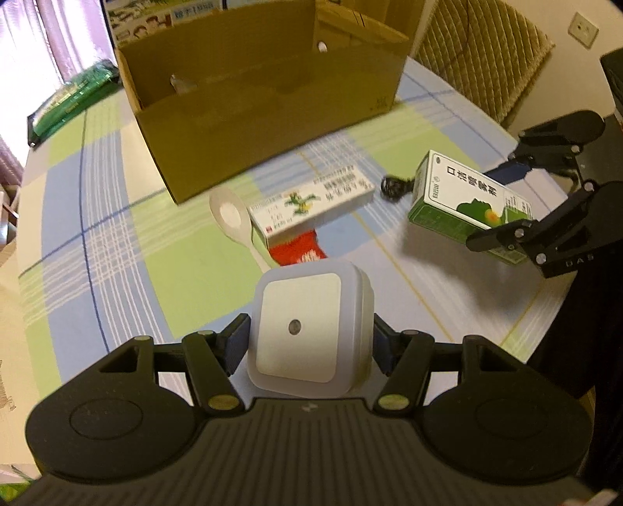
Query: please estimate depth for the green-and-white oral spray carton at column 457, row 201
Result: The distance between the lens and the green-and-white oral spray carton at column 457, row 201 is 193 mm.
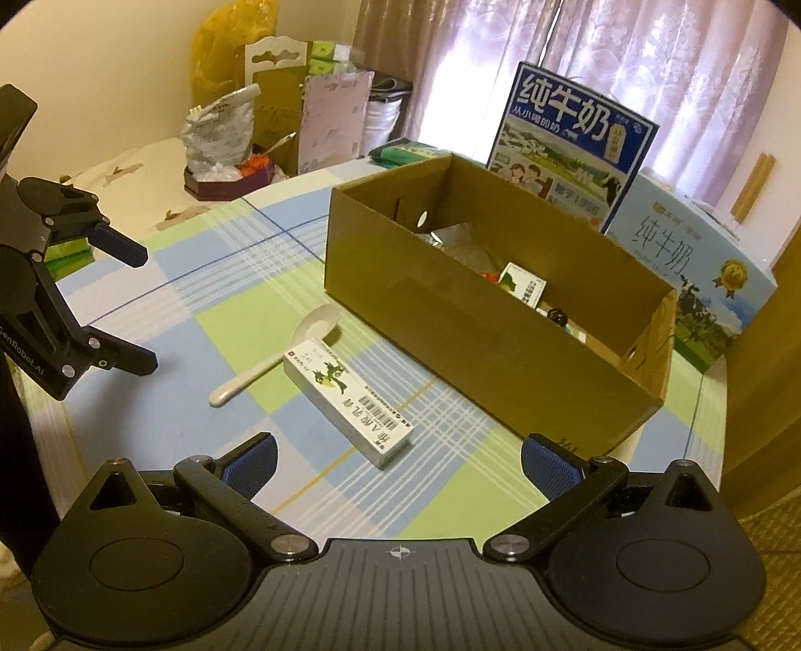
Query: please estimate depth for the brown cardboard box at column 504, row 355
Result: The distance between the lens and the brown cardboard box at column 504, row 355 is 297 mm.
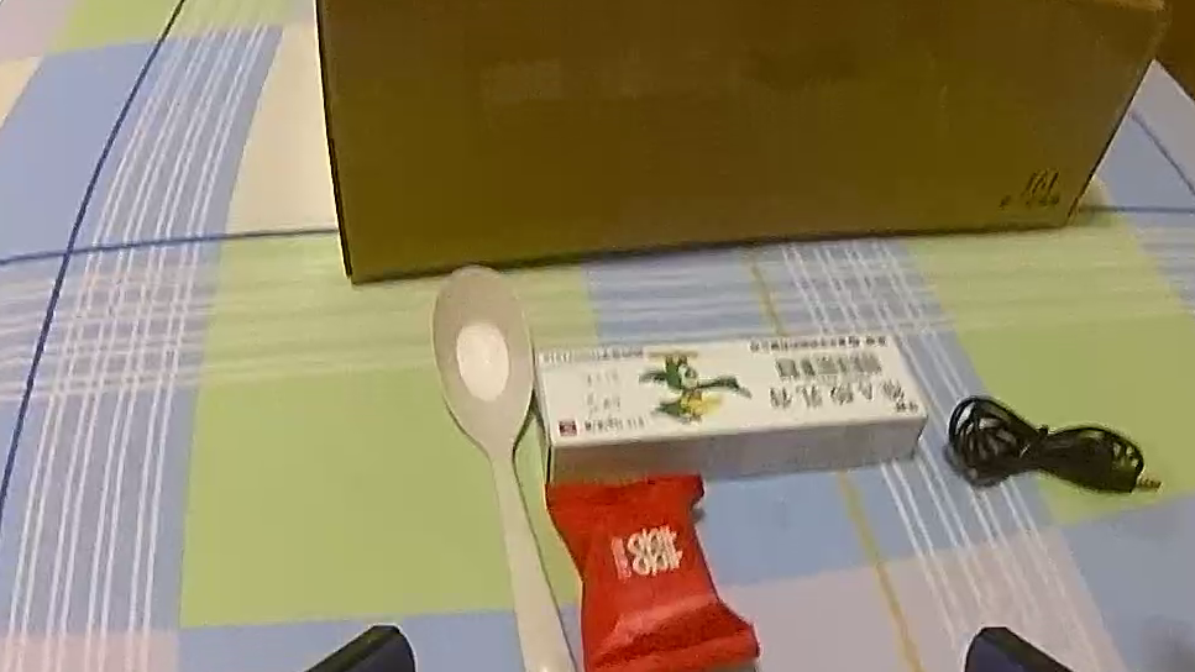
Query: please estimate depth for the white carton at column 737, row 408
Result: The distance between the lens and the white carton at column 737, row 408 is 289 mm.
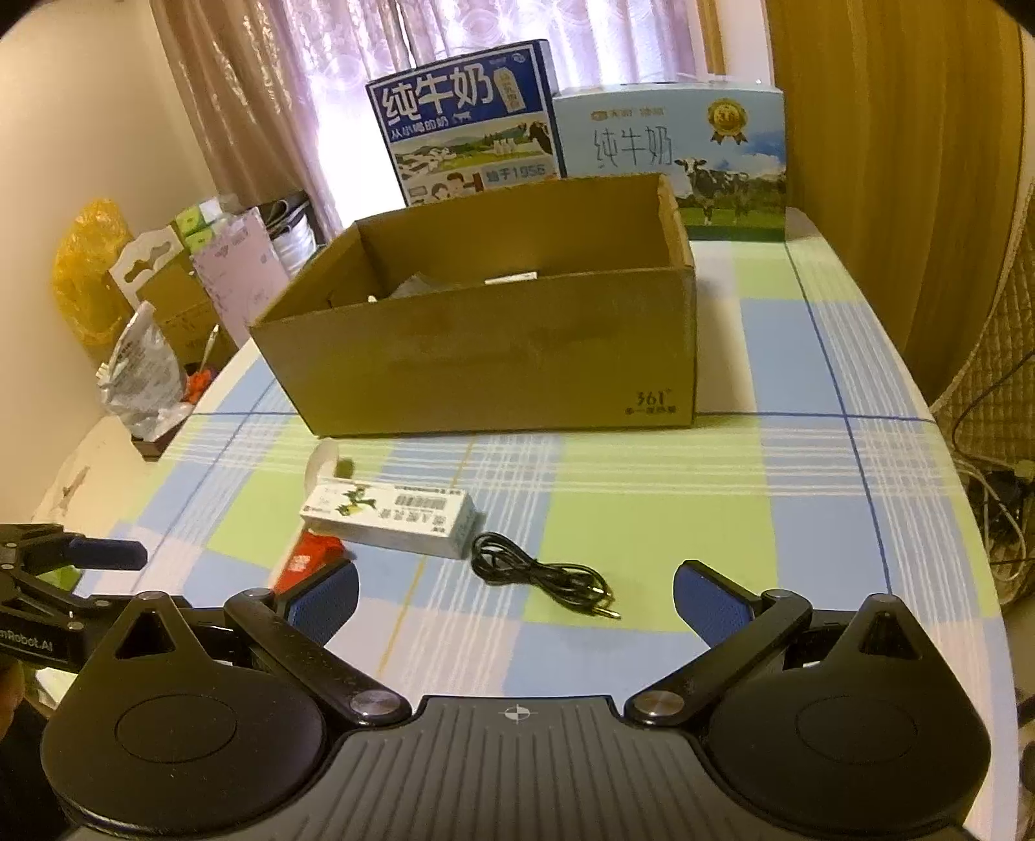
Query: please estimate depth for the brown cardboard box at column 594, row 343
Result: The distance between the lens and the brown cardboard box at column 594, row 343 is 301 mm.
